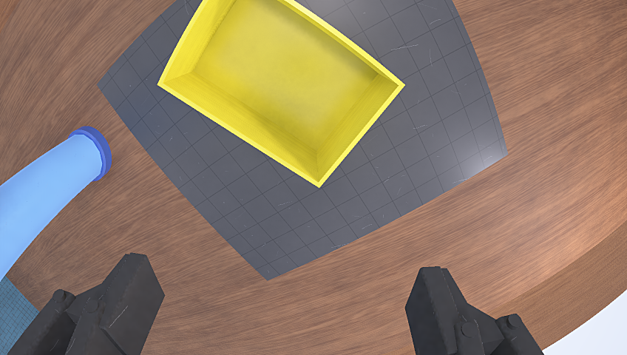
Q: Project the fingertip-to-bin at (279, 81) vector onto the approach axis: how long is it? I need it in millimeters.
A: 295 millimeters
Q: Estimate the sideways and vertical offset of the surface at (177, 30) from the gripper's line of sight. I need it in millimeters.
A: 162 millimeters left, then 83 millimeters up
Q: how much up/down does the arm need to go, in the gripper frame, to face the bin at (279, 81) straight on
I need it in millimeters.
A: 8 millimeters up
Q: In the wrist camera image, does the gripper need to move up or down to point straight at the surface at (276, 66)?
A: Up
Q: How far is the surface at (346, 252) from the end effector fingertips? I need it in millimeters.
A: 402 millimeters
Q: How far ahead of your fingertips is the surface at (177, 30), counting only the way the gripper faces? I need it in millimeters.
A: 297 millimeters
